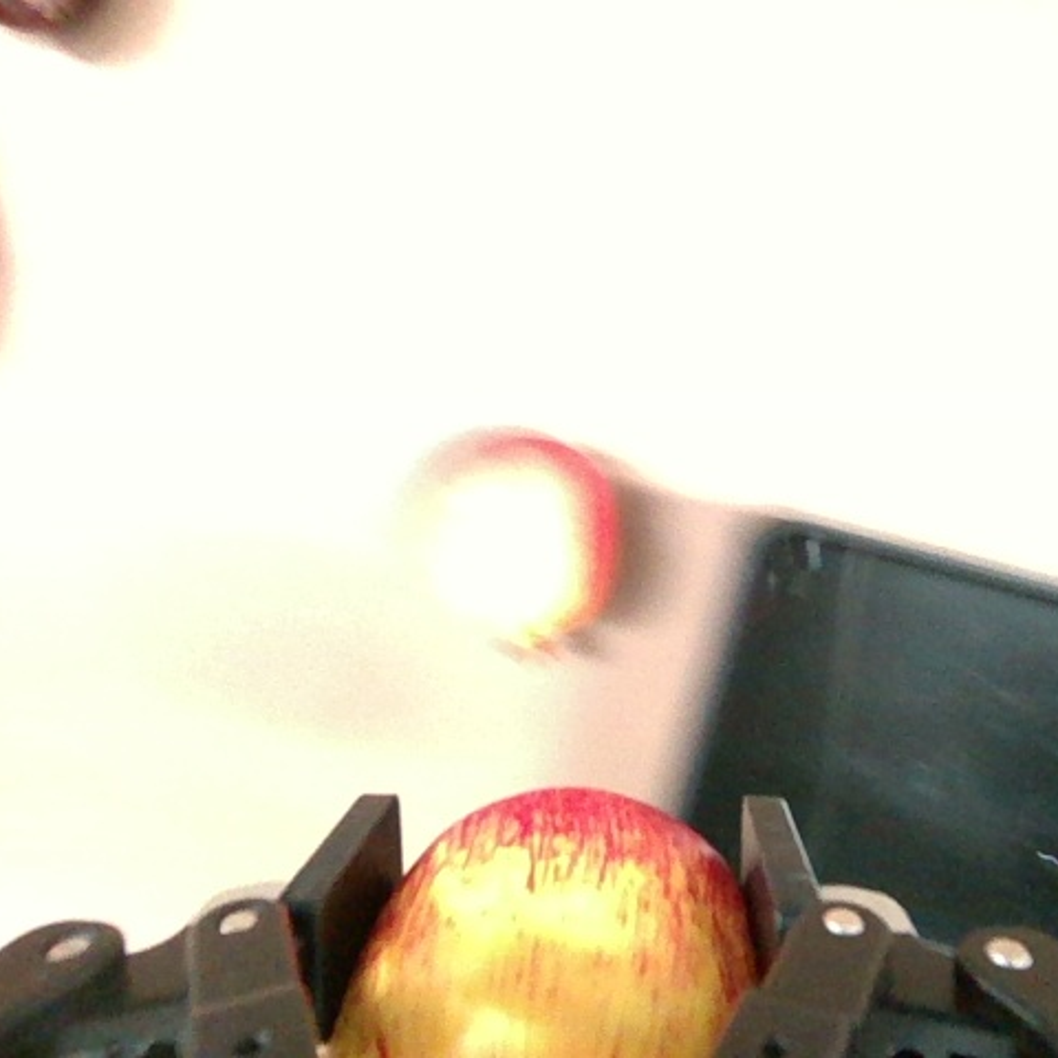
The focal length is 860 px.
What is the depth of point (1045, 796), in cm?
34.0
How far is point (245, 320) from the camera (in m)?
0.371
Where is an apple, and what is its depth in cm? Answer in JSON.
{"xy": [567, 924], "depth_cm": 12.8}
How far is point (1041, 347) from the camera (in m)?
0.322
